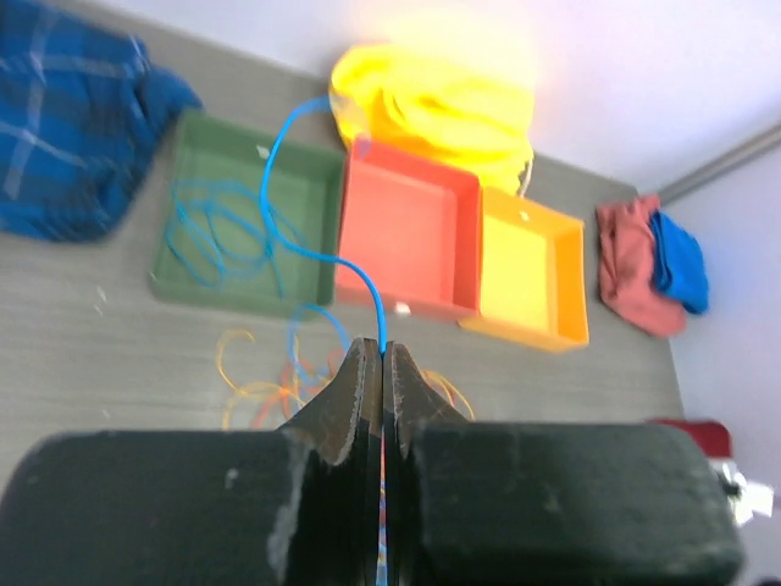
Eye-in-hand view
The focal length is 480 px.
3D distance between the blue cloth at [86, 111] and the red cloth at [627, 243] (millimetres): 775
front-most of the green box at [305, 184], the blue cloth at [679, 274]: green box
